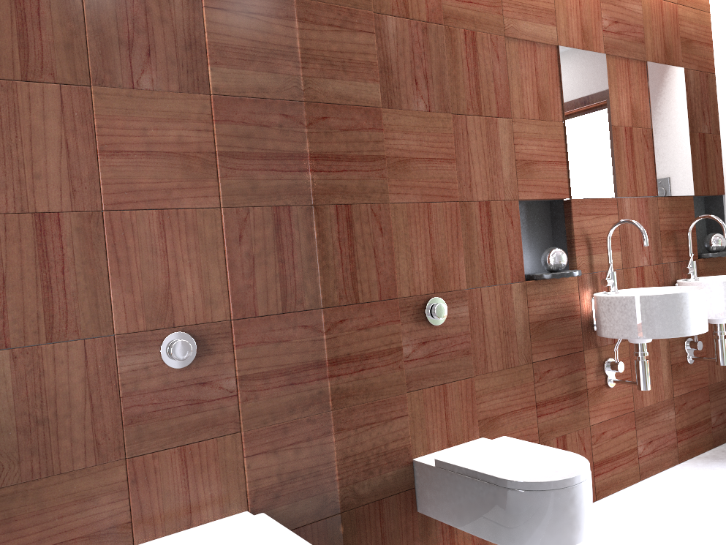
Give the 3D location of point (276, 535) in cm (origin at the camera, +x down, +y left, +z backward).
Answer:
(64, 21, -159)

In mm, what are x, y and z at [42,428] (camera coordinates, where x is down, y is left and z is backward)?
(373, 768, -1557)

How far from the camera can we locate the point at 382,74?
1.65m

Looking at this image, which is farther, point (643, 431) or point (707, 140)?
point (643, 431)

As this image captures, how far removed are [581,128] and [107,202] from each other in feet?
3.79

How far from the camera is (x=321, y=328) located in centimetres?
199

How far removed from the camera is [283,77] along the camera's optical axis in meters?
1.95

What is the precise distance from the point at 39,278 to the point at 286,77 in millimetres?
901

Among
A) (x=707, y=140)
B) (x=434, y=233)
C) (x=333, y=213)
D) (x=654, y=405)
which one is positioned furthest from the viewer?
(x=333, y=213)

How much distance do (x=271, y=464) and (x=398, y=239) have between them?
2.51ft

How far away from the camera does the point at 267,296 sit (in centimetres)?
189

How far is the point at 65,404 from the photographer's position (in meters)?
1.59

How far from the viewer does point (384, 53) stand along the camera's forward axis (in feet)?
5.37

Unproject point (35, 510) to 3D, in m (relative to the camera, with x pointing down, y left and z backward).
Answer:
(0.57, 0.78, -1.54)

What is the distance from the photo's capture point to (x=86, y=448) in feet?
5.29

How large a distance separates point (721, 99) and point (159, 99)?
1346 mm

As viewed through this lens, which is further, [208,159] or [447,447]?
[208,159]

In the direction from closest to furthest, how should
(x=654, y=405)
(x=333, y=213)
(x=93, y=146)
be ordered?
(x=654, y=405)
(x=93, y=146)
(x=333, y=213)

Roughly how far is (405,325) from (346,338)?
288mm

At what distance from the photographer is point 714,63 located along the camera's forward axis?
972mm

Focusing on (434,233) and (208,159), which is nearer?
(434,233)

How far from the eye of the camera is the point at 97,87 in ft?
5.43

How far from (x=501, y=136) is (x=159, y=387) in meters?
1.08
